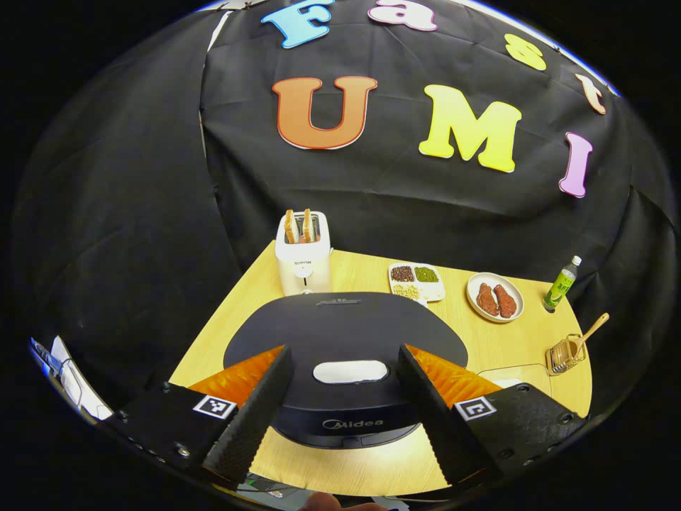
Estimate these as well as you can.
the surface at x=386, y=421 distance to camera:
10.9cm
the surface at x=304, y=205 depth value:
69.7cm
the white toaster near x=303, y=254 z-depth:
42.1cm
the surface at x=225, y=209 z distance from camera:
73.3cm
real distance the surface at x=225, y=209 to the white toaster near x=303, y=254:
50.4cm
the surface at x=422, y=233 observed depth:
69.6cm
